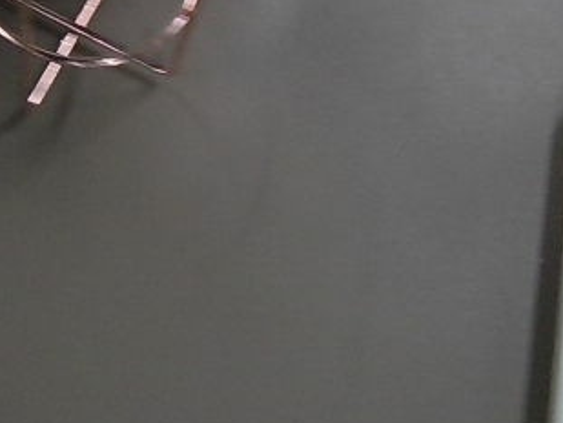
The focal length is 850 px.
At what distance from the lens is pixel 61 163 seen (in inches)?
13.36

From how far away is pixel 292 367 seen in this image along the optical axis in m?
0.346

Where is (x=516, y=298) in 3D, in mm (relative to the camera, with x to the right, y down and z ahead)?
(102, 37, 382)

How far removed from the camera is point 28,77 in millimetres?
344

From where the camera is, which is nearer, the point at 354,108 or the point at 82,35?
the point at 82,35

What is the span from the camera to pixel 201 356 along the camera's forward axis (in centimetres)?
33.7

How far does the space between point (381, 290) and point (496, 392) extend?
0.063m

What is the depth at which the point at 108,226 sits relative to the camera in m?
0.338

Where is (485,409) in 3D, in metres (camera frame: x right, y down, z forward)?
(0.084, 0.081, 0.365)

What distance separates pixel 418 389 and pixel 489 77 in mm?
153

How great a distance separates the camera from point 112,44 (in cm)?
35.7

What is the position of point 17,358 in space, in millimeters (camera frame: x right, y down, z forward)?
(-98, 54, 317)

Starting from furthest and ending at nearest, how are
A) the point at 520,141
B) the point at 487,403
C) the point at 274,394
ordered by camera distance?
the point at 520,141 → the point at 487,403 → the point at 274,394

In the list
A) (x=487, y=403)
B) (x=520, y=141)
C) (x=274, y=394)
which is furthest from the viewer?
(x=520, y=141)

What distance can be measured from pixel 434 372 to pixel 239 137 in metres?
0.127

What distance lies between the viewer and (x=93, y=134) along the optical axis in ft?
1.136

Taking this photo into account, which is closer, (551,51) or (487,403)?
(487,403)

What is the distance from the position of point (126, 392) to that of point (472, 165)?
0.608ft

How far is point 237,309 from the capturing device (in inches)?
13.60

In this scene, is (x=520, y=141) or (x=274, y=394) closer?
(x=274, y=394)

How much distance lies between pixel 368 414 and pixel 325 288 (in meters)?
0.052

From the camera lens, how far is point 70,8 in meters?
0.356

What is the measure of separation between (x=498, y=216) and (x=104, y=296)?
0.180 metres
